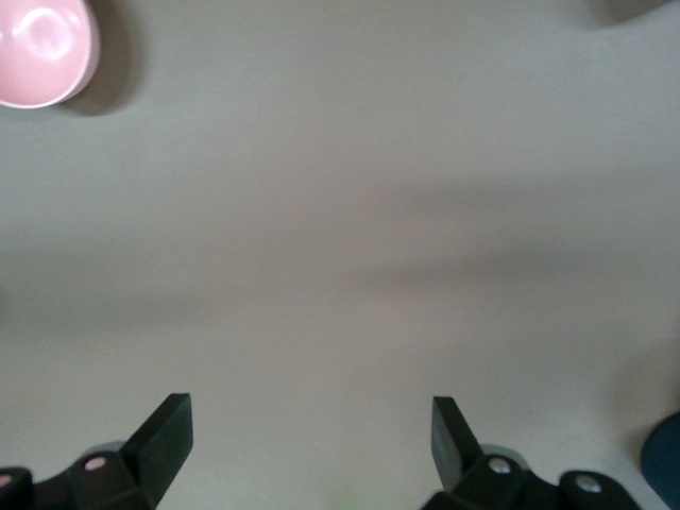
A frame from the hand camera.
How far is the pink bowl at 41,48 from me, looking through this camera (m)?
Roughly 0.401 m.
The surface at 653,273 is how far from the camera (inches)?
Roughly 19.7 in.
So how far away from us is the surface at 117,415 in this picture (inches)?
Roughly 21.4 in.
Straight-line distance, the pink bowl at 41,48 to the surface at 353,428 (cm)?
Roughly 56.2 cm.
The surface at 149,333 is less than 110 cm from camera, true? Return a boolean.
True
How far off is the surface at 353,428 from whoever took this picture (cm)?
Roughly 56.1 cm.
